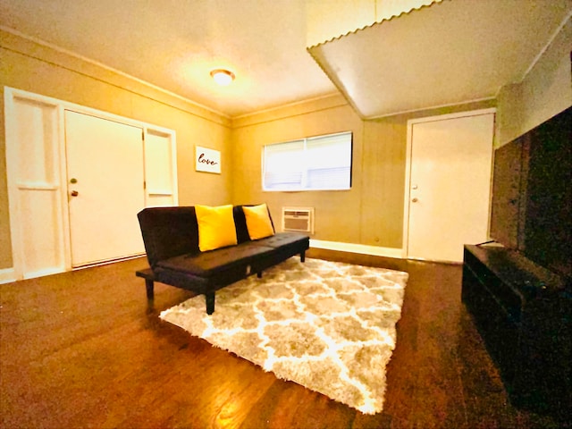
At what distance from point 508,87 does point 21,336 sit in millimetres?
4947

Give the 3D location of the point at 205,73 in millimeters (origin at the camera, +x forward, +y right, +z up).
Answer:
(3117, -1153, 2006)

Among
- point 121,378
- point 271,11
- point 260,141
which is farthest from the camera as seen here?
point 260,141

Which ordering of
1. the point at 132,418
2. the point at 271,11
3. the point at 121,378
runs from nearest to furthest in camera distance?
the point at 132,418
the point at 121,378
the point at 271,11

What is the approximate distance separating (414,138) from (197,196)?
3.84 meters

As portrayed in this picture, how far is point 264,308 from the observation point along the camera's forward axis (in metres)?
1.71

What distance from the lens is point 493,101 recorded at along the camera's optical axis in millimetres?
2807

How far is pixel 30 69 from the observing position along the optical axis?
2.42m

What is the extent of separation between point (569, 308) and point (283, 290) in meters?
1.68

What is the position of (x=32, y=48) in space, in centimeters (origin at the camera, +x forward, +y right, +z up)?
(241, -279, 183)

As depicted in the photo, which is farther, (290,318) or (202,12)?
(202,12)

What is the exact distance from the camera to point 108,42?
2.48 meters

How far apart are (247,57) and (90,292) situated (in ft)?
10.2

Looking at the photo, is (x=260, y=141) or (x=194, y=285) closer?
(x=194, y=285)

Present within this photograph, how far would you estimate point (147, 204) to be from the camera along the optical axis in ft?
11.4

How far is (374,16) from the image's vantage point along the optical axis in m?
1.62

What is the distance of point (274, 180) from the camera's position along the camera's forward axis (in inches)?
178

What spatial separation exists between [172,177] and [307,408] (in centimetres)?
384

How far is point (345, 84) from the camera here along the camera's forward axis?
2611 millimetres

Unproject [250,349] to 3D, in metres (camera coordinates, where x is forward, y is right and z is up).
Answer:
(1.26, -0.20, -0.78)

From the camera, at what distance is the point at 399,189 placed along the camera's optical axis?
335cm

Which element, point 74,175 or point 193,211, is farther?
point 74,175

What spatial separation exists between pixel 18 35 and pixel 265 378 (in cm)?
405
